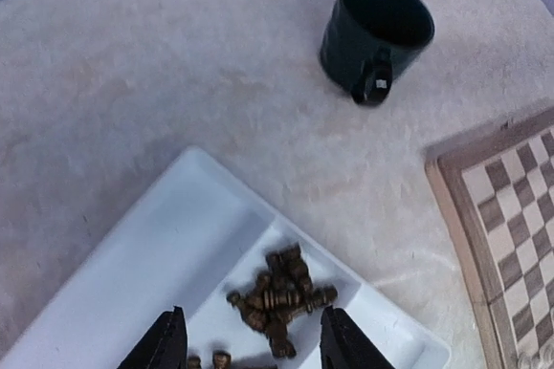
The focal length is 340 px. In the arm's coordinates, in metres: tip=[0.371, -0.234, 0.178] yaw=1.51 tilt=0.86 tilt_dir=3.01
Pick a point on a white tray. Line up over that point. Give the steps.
White tray: pixel (191, 243)
Where the gripper would land: (235, 307)
Gap right in the image ≈ -0.033 m
Gap up in the image ≈ 0.049 m
Image right, in the arm's axes = (cos(yaw), sin(yaw)) = (cos(1.51), sin(1.51)) = (0.061, 0.998)
Image up, in the arm's axes = (-sin(yaw), cos(yaw)) = (-0.998, 0.061)
Move = gap right · image right + gap up · image up = -0.033 · (0.061, 0.998) + 0.049 · (-0.998, 0.061) = (-0.051, -0.030) m
Goal = tip + move = (0.371, -0.234) + (-0.051, -0.030) = (0.320, -0.264) m
Distance to move = √((-0.051)² + (-0.030)²) = 0.059 m
Lined up before moving (within 0.02 m)? 0.059 ≥ 0.02, so no
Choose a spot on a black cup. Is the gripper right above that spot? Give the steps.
Black cup: pixel (380, 26)
Where the gripper would land: (235, 307)
Gap right in the image ≈ 0.142 m
Gap up in the image ≈ 0.246 m
Image right, in the arm's axes = (cos(yaw), sin(yaw)) = (cos(1.51), sin(1.51)) = (0.061, 0.998)
Image up, in the arm's axes = (-sin(yaw), cos(yaw)) = (-0.998, 0.061)
Move = gap right · image right + gap up · image up = 0.142 · (0.061, 0.998) + 0.246 · (-0.998, 0.061) = (-0.237, 0.157) m
Goal = tip + move = (0.371, -0.234) + (-0.237, 0.157) = (0.134, -0.077) m
Distance to move = √((-0.237)² + 0.157²) = 0.284 m
Lined up (within 0.02 m)? 0.284 ≥ 0.02, so no
